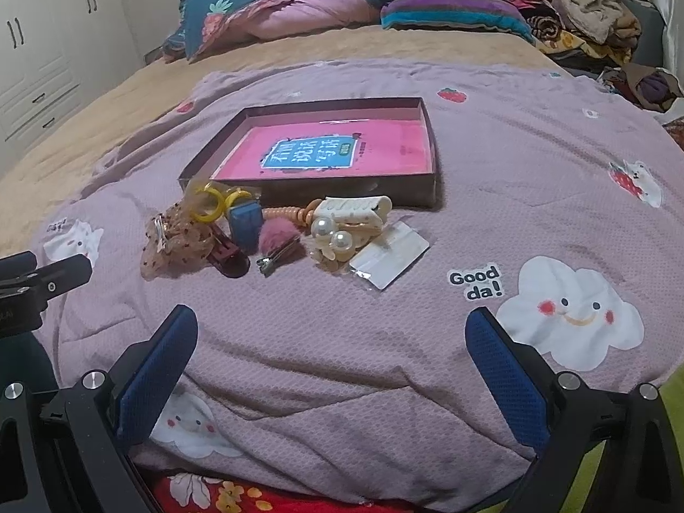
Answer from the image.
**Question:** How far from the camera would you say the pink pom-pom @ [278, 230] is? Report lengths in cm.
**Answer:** The depth is 30.6 centimetres.

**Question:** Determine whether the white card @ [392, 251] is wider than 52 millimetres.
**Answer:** no

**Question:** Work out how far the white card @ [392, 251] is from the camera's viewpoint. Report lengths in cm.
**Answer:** 29.4 centimetres, roughly.

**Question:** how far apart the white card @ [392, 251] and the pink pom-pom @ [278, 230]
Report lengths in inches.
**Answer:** The distance is about 4.2 inches.

